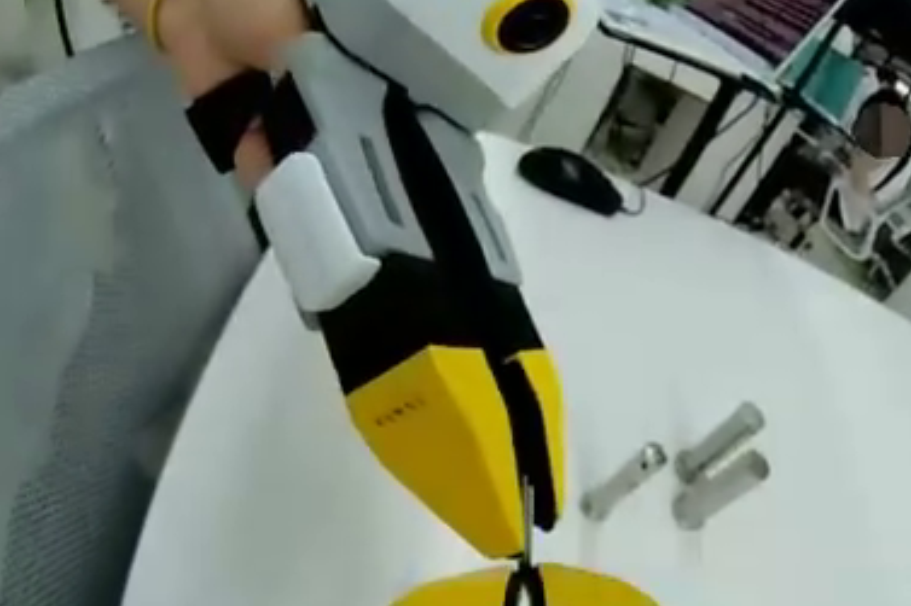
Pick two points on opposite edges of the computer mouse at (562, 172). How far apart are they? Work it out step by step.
Physical size ≈ 10.5 cm
Endpoints: (526, 154), (621, 202)
Apparent size = √((621 - 526)² + (202 - 154)²) = 106 px
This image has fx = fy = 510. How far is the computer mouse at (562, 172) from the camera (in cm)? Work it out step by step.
Distance = focal length × physical size / apparent size = 510 × 10.5 / 106 = 50.5 cm
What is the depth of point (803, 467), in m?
0.357
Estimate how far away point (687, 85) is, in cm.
173.9
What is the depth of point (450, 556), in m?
0.225
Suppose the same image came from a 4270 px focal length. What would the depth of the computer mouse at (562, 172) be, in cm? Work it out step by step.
Distance = focal length × physical size / apparent size = 4270 × 10.5 / 106 = 423.0 cm
